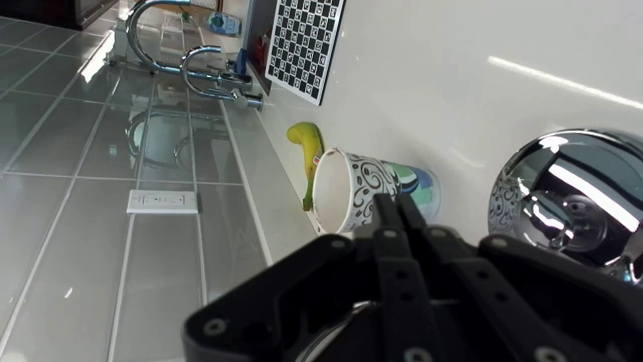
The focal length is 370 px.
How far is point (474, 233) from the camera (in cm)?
34.8
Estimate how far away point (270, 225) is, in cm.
68.9
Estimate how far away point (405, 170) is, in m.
0.373
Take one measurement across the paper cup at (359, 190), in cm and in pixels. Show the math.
True size ≈ 13.5 cm
Opposite edges: (313, 190), (439, 190)
Apparent size = 439 - 313 = 126 px
